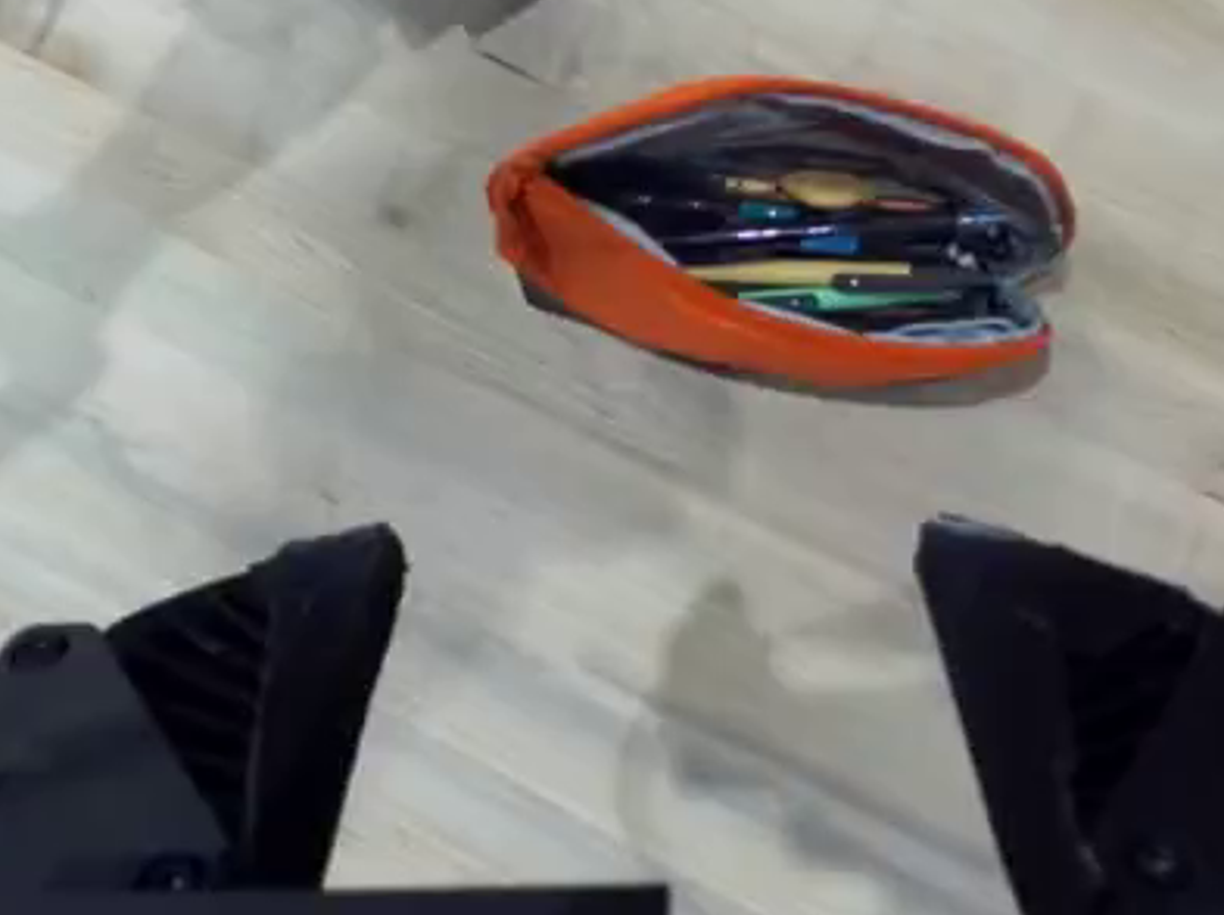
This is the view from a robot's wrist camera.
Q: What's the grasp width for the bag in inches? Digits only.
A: 4.5
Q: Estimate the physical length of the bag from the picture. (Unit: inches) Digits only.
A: 9.3
